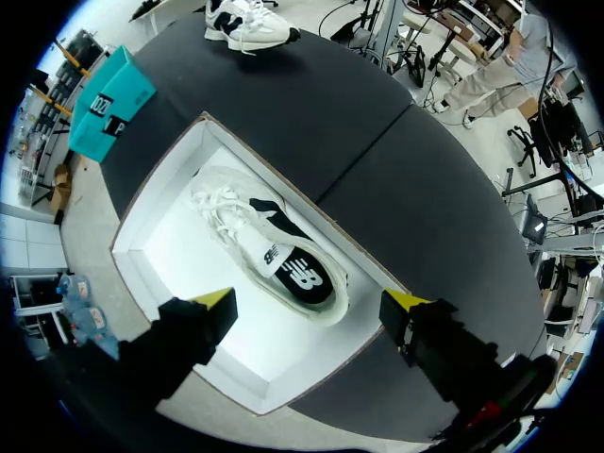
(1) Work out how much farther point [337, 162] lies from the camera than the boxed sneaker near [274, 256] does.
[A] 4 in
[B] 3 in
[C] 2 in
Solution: A
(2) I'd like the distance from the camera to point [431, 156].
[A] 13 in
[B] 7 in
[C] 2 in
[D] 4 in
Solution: A
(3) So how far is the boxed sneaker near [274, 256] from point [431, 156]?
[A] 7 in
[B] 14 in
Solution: B
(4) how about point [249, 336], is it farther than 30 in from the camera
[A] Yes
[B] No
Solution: B
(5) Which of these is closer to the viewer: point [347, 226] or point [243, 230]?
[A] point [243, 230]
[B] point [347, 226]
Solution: A
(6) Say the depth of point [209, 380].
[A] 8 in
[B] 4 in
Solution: A
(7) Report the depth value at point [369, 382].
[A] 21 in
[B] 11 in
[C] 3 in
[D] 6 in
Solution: B
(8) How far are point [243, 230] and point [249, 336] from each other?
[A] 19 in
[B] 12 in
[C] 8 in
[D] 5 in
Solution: C
